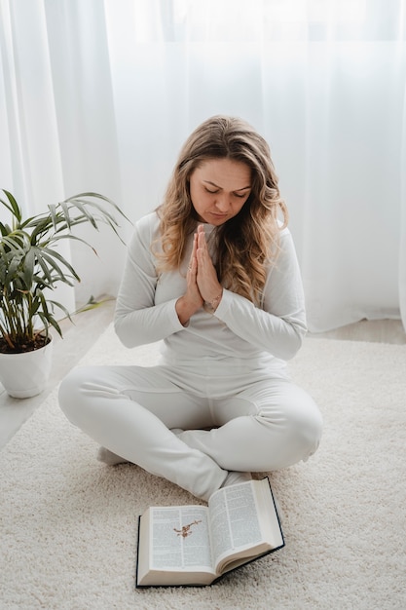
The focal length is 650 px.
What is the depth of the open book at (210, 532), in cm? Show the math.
Edges: (136, 558), (279, 518)
Physical size ≈ 30.7 cm
Size in the image = sqrt((279 - 136)^2 + (558 - 518)^2) = 148 px
Distance = focal length * physical size / size in the image = 650 * 30.7 / 148 = 134.8 cm
